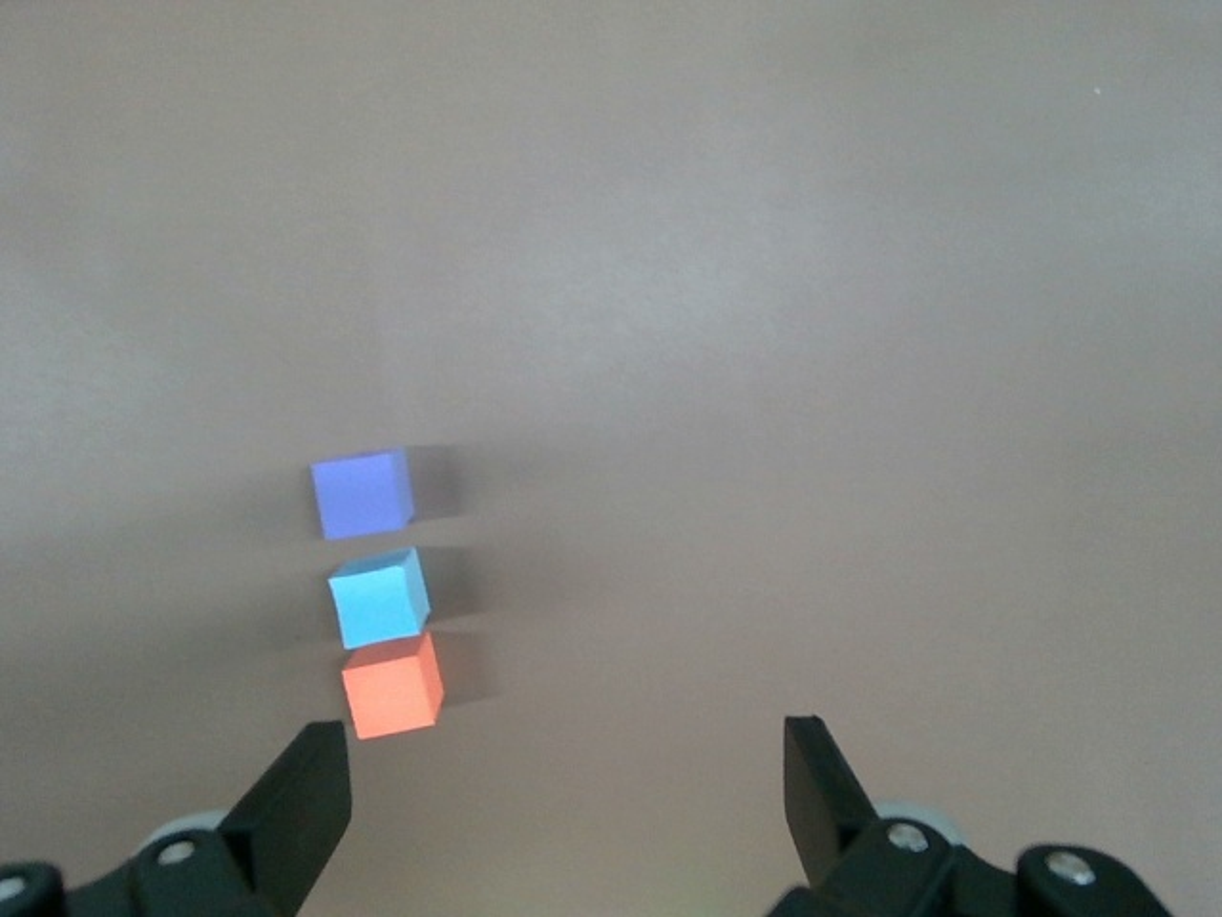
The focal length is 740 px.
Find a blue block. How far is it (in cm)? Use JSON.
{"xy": [379, 593], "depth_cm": 57.9}
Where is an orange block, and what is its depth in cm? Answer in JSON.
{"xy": [392, 679], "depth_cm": 59.3}
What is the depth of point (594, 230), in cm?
61.8
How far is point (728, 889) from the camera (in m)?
0.712
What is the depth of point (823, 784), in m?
0.122
